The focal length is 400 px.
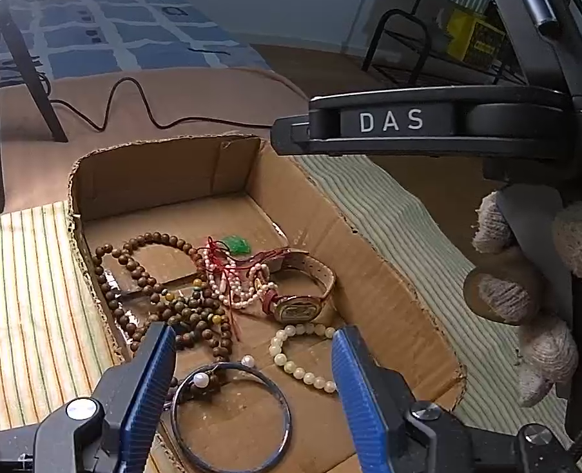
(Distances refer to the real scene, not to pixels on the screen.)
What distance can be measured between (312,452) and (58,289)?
0.20 meters

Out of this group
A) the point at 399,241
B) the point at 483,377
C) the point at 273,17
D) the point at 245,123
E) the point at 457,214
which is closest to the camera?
the point at 483,377

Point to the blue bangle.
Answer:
[231,423]

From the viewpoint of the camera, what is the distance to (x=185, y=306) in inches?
9.48

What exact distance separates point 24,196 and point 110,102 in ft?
0.61

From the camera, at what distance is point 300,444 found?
0.21 metres

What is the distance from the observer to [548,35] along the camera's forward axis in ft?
0.29

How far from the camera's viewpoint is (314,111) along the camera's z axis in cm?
12.4

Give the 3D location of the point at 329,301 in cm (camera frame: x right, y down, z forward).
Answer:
(3.0, 5.0, 30.0)

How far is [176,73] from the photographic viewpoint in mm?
519

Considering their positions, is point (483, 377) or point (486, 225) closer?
point (486, 225)

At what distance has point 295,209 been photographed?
1.041ft

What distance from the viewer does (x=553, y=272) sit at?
0.12 m

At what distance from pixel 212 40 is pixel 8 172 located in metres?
0.54

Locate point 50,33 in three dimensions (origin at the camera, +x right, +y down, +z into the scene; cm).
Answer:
(-44.4, -38.7, 57.7)

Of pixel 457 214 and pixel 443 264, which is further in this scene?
pixel 457 214

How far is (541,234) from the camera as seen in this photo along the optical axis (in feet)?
0.37

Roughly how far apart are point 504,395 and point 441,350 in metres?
0.13
